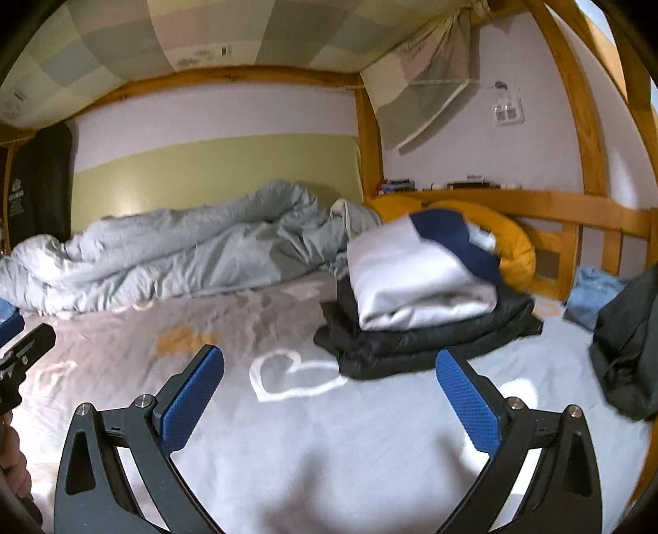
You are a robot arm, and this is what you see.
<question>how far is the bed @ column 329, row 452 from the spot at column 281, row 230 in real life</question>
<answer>About 0.675 m.</answer>
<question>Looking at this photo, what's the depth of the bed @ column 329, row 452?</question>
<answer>I'd say 0.182 m.</answer>
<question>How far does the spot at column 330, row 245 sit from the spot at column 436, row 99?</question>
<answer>Somewhere around 0.631 m.</answer>
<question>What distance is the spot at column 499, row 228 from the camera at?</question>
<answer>It's 0.422 m away.</answer>
